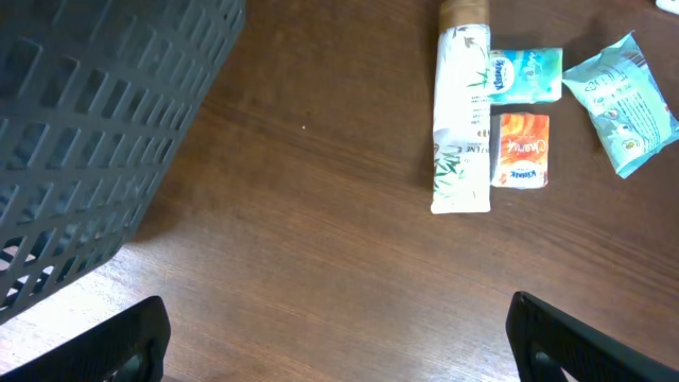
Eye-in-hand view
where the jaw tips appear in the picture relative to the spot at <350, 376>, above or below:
above
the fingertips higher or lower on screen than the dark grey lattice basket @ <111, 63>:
lower
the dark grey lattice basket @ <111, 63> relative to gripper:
left by 13.3 cm / up by 5.2 cm / forward by 14.1 cm
